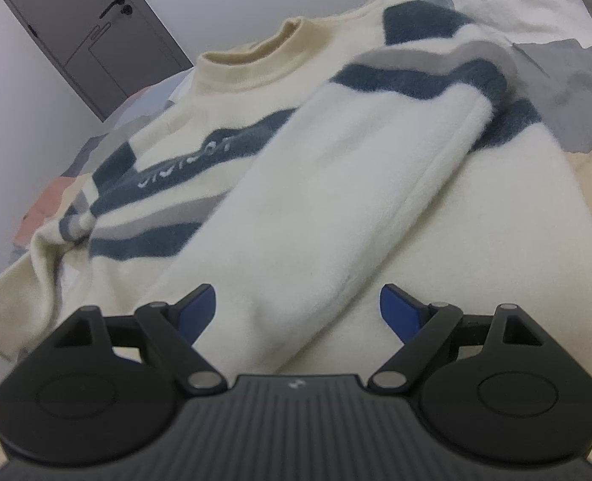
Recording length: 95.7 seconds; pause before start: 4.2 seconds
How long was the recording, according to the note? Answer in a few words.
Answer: 95.7 seconds
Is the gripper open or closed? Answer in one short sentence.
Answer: The gripper is open.
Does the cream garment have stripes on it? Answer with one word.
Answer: Yes
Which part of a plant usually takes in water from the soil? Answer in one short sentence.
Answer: The roots usually take in water from the soil.
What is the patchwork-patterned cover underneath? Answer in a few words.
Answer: Under the cream sweater
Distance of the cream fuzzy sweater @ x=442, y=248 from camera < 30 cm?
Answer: Yes
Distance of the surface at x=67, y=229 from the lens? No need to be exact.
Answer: 36 cm
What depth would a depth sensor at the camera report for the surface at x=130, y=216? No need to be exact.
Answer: 29 cm
